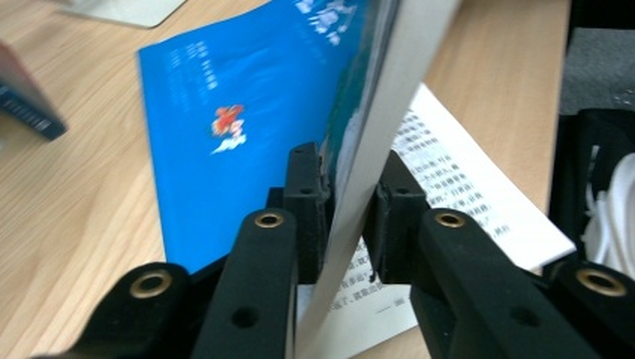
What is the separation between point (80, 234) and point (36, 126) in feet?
0.309

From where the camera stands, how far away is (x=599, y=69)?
113.2 cm

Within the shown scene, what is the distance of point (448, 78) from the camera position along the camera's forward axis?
241mm

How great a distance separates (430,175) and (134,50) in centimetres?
28.0

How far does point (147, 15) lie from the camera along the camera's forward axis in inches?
12.69

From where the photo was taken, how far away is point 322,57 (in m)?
0.209

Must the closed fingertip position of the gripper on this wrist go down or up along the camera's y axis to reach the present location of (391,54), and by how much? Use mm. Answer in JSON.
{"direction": "up", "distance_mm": 26}

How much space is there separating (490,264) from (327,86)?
0.512ft

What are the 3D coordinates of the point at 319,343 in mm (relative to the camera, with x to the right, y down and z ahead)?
(1, 76, 150)

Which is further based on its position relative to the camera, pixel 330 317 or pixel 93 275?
pixel 93 275

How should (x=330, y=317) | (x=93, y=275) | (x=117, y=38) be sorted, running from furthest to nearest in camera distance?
(x=117, y=38), (x=93, y=275), (x=330, y=317)

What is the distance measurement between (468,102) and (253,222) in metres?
0.203

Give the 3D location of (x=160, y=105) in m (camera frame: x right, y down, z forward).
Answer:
(-0.100, -0.048, 0.207)

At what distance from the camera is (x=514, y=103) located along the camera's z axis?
8.74 inches

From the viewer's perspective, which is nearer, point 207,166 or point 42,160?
point 207,166

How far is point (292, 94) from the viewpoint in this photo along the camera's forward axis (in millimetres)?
196

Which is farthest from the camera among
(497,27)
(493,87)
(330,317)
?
(497,27)

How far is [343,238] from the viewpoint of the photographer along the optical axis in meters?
0.090

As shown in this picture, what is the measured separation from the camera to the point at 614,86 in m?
1.086

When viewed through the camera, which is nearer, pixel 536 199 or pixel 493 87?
pixel 536 199

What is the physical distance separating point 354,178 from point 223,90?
0.500 ft

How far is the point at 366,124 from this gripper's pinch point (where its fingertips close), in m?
0.043

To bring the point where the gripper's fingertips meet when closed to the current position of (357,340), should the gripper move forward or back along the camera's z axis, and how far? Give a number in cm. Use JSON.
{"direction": "forward", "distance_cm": 3.8}

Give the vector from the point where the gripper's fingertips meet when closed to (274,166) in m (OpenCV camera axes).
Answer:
(-0.032, -0.009, 0.062)

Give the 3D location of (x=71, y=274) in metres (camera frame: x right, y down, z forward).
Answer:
(-0.136, 0.053, 0.179)

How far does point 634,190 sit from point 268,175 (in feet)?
0.836

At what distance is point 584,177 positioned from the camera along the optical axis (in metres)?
0.252
